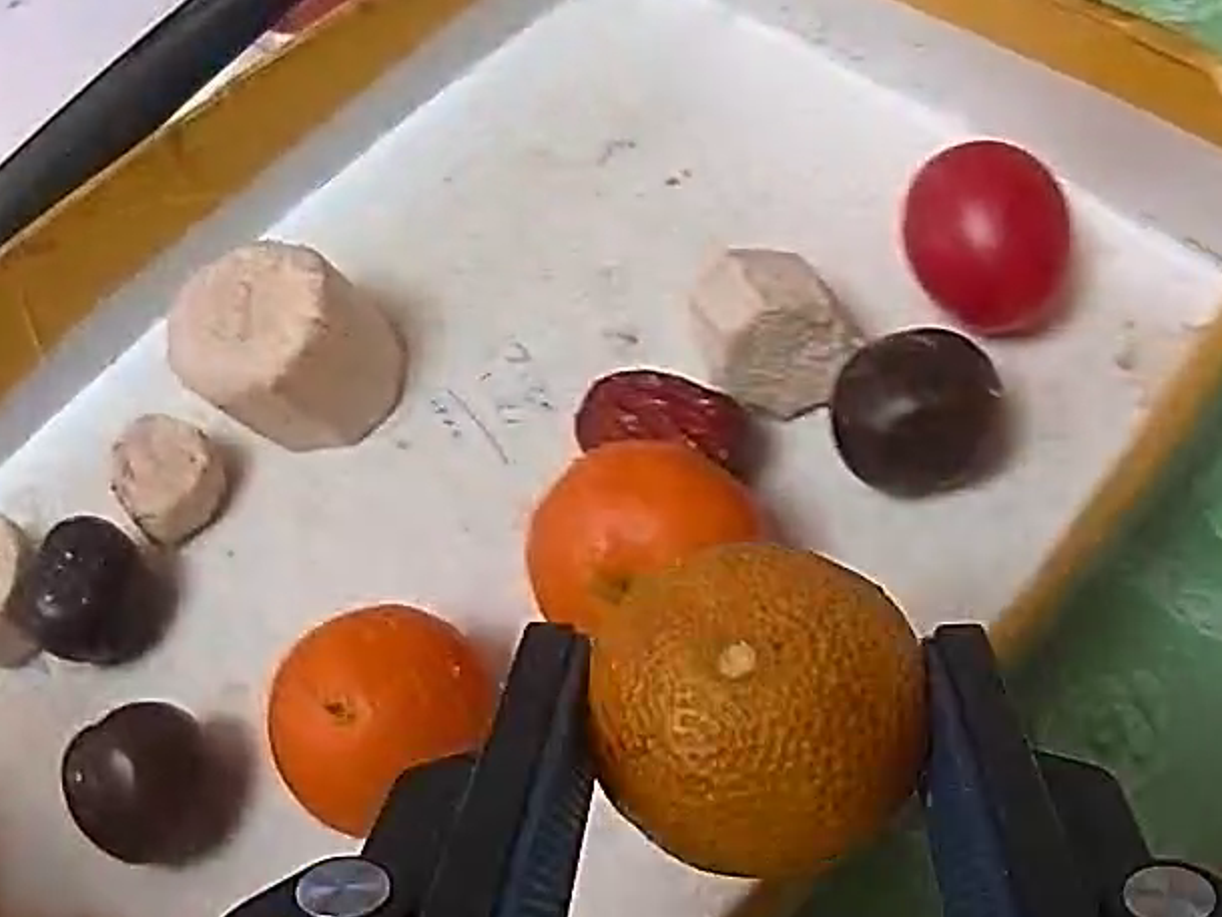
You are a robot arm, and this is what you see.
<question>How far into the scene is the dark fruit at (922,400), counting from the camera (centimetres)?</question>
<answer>18.4 cm</answer>
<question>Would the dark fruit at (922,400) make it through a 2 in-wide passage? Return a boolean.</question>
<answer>true</answer>
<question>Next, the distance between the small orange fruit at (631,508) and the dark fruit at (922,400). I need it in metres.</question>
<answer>0.047 m</answer>
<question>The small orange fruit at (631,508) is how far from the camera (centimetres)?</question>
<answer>16.8 cm</answer>
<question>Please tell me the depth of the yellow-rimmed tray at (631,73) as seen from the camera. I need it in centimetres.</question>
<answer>26.7 cm</answer>
